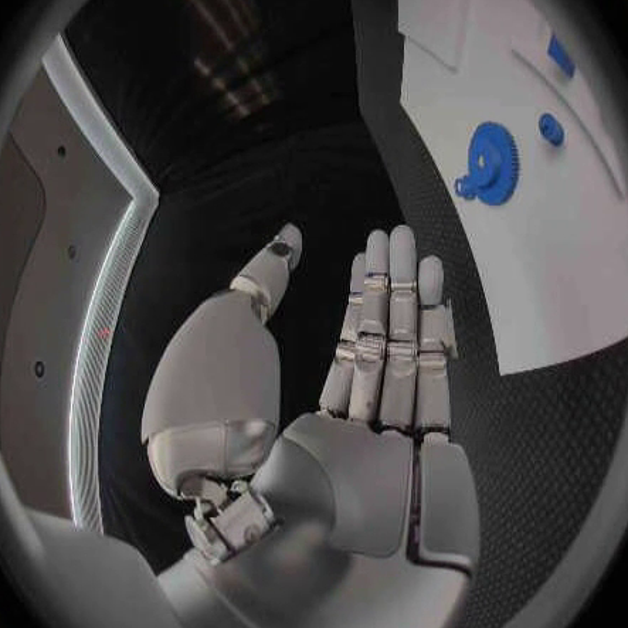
point (176,125) camera depth: 94.3 cm
depth at point (167,336): 90.1 cm
farther one between point (158,187) and point (440,203): Point (158,187)
foreground pick, point (165,196) vs point (326,121): Point (326,121)
